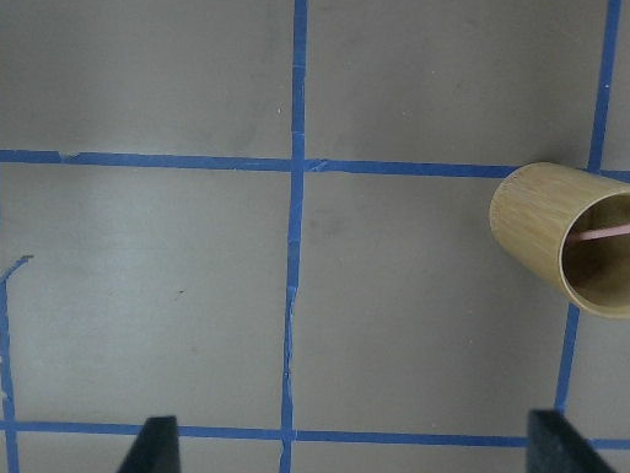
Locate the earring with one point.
not found
